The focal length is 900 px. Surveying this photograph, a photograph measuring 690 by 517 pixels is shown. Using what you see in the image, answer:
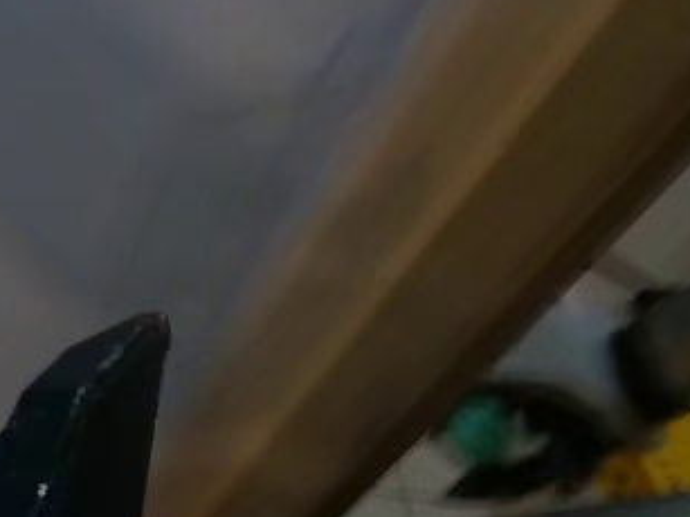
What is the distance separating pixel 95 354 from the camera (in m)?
0.096

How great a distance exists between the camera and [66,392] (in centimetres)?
8.6

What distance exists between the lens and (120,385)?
0.296ft

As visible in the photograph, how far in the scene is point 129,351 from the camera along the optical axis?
0.097 m
